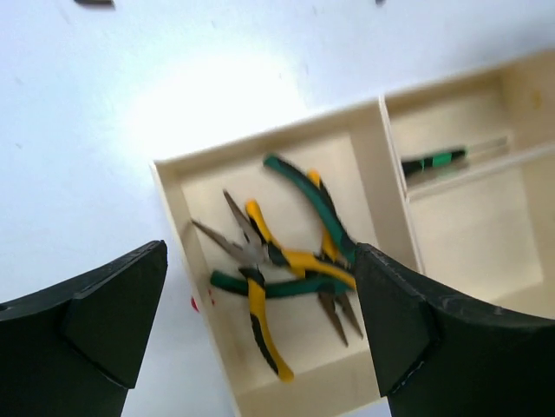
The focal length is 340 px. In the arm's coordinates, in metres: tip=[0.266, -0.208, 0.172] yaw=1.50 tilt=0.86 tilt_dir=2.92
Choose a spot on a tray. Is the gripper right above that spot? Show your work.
Tray: pixel (264, 134)
Where the gripper would land: (237, 225)
Error right in the image ≈ 0.016 m
Error up in the image ≈ 0.068 m
Image right, in the arm's axes = (cos(yaw), sin(yaw)) = (cos(1.50), sin(1.50)) = (0.071, 0.997)
Image up, in the arm's axes = (-sin(yaw), cos(yaw)) = (-0.997, 0.071)
Move = error right × image right + error up × image up = 0.016 × (0.071, 0.997) + 0.068 × (-0.997, 0.071) = (-0.067, 0.021) m
Goal = tip + move = (0.266, -0.208) + (-0.067, 0.021) = (0.199, -0.187) m
Distance to move = √((-0.067)² + 0.021²) = 0.070 m
Lined up (within 0.02 m)? 0.070 ≥ 0.02, so no
